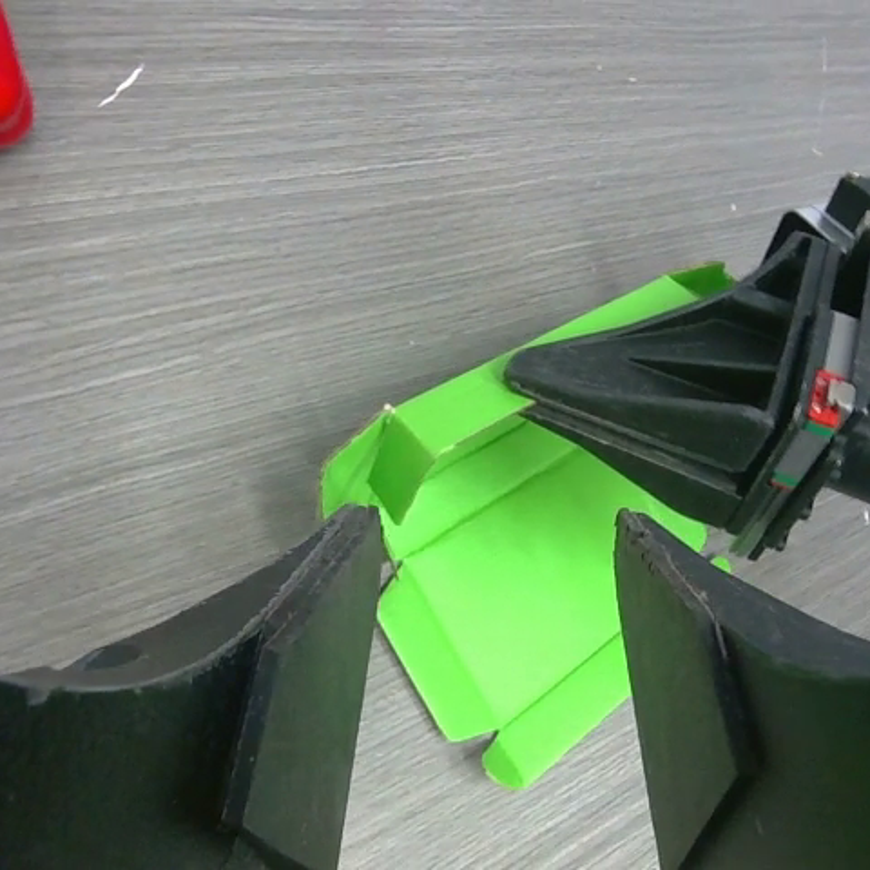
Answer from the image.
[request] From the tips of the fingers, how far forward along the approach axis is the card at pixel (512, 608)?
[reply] 0.054 metres.
